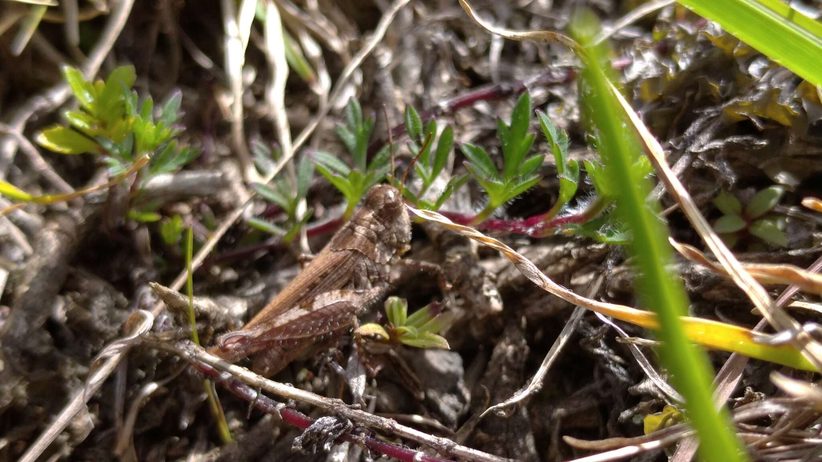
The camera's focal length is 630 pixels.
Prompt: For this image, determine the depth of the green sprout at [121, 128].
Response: Close to 58mm.

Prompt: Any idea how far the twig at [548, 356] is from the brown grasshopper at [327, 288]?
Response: ~24mm

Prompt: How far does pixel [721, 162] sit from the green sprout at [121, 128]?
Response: Looks like 55mm.

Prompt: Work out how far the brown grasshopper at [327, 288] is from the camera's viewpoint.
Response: Around 65mm.

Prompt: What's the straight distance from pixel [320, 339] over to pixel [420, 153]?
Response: About 20mm apart.

